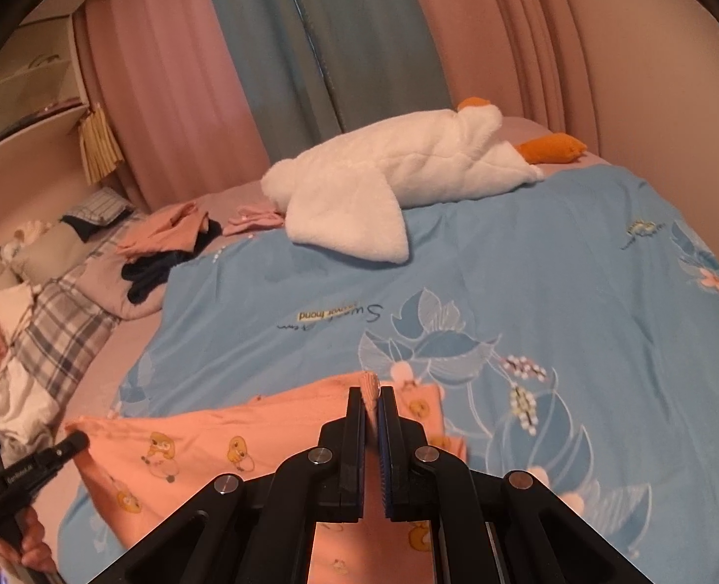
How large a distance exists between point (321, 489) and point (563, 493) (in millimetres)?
246

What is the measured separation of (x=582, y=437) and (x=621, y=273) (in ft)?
0.88

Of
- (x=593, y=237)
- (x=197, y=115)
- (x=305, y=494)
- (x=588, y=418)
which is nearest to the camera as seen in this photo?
(x=305, y=494)

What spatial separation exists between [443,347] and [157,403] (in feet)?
1.50

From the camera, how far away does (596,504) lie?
0.497 ft

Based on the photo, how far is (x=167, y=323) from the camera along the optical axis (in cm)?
61.0

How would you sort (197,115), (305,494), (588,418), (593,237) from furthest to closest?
(197,115), (593,237), (588,418), (305,494)

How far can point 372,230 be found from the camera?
49.6 cm

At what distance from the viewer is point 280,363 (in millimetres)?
426

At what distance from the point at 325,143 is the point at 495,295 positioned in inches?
18.95

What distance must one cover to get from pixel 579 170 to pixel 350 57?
0.95m

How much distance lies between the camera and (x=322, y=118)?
3.611 ft

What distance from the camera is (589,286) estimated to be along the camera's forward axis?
0.33 meters

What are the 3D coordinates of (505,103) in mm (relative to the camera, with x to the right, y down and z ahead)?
(575, -780, 958)

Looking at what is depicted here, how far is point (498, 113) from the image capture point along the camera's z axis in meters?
0.48

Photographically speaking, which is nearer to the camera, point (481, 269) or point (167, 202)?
point (481, 269)

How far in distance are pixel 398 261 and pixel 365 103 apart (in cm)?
91.0

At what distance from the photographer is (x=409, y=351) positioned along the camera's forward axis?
370 mm

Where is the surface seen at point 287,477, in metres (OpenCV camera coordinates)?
(-0.019, 0.047, 0.066)

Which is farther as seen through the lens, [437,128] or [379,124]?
[379,124]

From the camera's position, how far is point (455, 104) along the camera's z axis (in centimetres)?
103.4

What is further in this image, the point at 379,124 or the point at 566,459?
the point at 379,124

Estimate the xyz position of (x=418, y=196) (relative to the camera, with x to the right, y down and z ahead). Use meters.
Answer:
(0.103, -0.172, 0.520)
